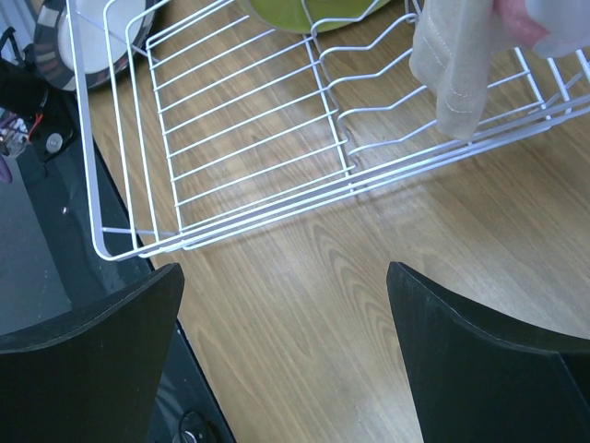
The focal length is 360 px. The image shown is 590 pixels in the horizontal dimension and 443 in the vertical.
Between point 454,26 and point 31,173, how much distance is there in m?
0.58

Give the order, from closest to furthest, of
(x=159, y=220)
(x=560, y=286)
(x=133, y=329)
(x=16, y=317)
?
(x=133, y=329), (x=560, y=286), (x=159, y=220), (x=16, y=317)

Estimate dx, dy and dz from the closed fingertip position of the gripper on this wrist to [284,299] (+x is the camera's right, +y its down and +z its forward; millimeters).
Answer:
(-7, 57, 216)

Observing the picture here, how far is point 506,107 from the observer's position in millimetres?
320

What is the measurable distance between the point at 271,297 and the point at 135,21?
400mm

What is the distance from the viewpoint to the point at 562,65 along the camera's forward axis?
0.31m

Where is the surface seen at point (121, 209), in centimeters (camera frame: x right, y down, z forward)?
(-22.2, -1.7, 45.5)

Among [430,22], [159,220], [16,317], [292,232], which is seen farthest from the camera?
[16,317]

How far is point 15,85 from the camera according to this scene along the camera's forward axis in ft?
1.56

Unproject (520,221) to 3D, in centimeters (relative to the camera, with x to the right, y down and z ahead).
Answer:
(19.0, -0.1, 30.6)

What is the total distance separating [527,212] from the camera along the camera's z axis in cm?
30.5

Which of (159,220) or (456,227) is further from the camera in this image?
(159,220)

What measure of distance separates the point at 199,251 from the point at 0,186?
1.208 feet

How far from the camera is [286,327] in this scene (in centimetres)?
36.0

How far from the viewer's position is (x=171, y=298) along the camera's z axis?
137mm

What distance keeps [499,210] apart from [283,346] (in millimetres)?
236

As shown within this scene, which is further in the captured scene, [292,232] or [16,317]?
[16,317]

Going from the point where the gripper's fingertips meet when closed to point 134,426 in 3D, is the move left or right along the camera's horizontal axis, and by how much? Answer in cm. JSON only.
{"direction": "left", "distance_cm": 4.2}

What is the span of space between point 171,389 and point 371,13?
45.5cm

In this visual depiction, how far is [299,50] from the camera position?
0.40m

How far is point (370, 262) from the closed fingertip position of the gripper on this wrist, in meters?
0.21

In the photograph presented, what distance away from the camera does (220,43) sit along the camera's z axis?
434 mm

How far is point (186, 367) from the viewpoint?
390mm

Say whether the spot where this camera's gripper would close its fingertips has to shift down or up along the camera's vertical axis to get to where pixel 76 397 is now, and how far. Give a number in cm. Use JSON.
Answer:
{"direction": "down", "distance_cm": 1.9}

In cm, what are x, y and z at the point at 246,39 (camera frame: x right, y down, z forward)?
(-6.0, -21.6, 42.3)

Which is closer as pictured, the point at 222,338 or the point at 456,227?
the point at 456,227

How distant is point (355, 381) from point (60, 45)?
0.60 meters
